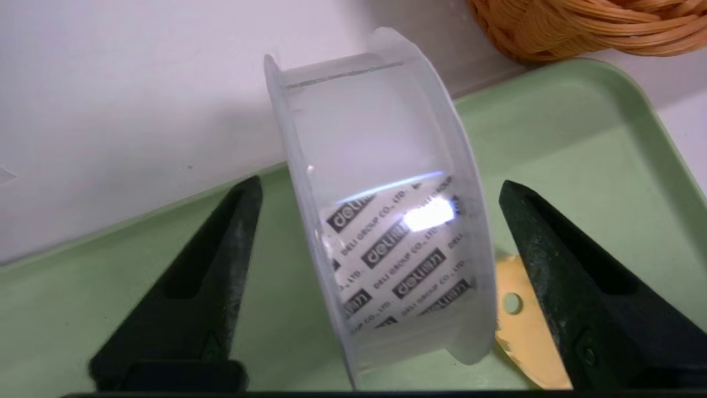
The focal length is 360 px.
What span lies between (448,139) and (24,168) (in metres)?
0.209

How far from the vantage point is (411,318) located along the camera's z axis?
0.083m

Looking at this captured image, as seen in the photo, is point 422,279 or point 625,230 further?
point 625,230

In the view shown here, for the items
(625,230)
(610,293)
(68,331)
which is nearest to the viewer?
(610,293)

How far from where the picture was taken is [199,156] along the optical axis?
180 mm

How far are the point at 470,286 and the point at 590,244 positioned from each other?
3.3 cm

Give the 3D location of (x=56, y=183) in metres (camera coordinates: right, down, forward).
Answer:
(-0.147, -0.009, 0.174)

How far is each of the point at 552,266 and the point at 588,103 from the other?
14.1cm

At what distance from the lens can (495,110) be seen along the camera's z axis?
18.7cm

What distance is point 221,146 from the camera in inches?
7.13

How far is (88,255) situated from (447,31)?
0.217m

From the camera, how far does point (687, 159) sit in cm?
19.0

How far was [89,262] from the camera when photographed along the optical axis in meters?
0.164

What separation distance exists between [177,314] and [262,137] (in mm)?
125

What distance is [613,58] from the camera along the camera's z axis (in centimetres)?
20.1

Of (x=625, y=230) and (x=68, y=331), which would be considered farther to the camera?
(x=625, y=230)

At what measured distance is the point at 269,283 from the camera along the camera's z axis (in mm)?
167

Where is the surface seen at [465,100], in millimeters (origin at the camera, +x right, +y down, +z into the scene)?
(57, -51, 181)

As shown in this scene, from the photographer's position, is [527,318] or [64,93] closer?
[527,318]

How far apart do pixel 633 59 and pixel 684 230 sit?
0.098m

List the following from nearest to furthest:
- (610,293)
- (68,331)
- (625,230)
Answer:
(610,293) < (68,331) < (625,230)

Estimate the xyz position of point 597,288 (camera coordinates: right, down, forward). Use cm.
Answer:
(5.4, 1.9, 7.8)

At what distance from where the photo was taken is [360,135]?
0.081m
